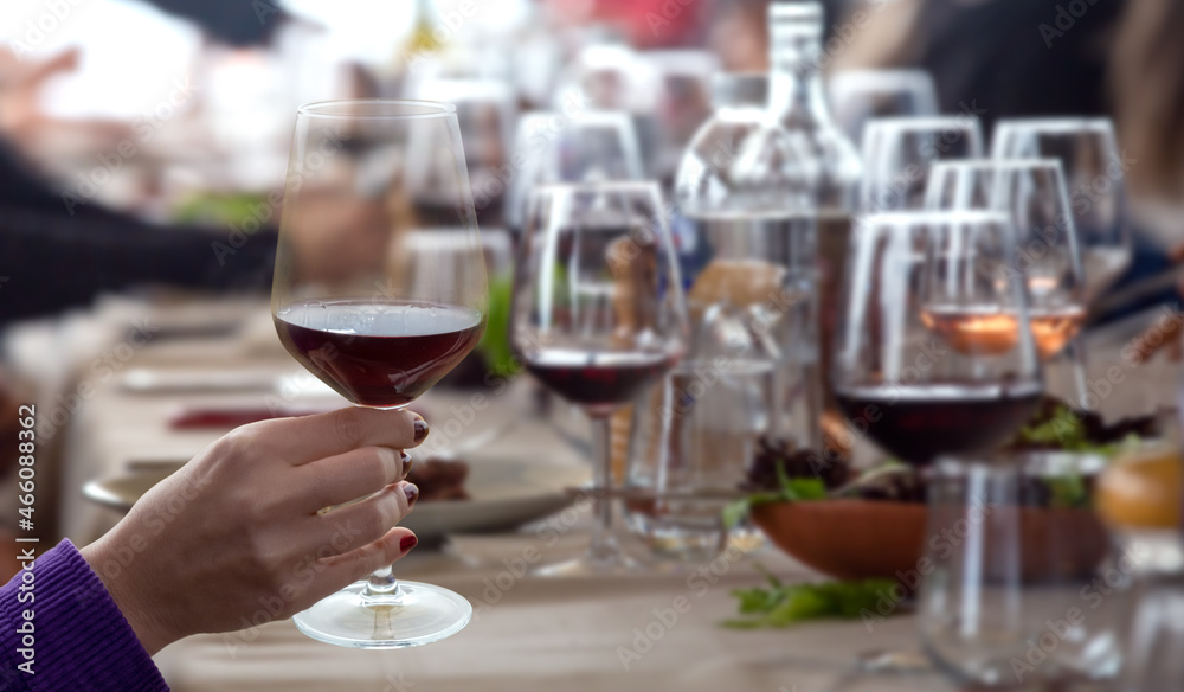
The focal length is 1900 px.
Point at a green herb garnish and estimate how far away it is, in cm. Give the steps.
Position in the image: (806, 601)
Edges: (724, 622), (892, 593)
Apparent size = √((892 - 724)² + (622 - 593)²) = 170 px
Real size ≈ 8.1 cm
Depth = focal length · real size / apparent size = 1900 · 8.1 / 170 = 90.5 cm
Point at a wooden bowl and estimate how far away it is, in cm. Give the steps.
Position in the image: (905, 539)
Edges: (755, 521), (1107, 550)
Apparent size = √((1107 - 755)² + (550 - 521)²) = 353 px
Real size ≈ 16.7 cm
Depth = focal length · real size / apparent size = 1900 · 16.7 / 353 = 89.9 cm
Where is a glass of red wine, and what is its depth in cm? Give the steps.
Position in the image: (380, 305)
Edges: (375, 101), (385, 646)
Apparent size = √((385 - 375)² + (646 - 101)²) = 545 px
Real size ≈ 24.7 cm
Depth = focal length · real size / apparent size = 1900 · 24.7 / 545 = 86.1 cm
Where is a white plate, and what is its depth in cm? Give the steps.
Position in the image: (481, 512)
Edges: (83, 491), (587, 480)
Apparent size = √((587 - 83)² + (491 - 480)²) = 504 px
Real size ≈ 27.8 cm
Depth = focal length · real size / apparent size = 1900 · 27.8 / 504 = 104.8 cm
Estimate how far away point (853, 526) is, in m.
0.904
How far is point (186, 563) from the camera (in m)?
0.842
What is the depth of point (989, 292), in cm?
85.8
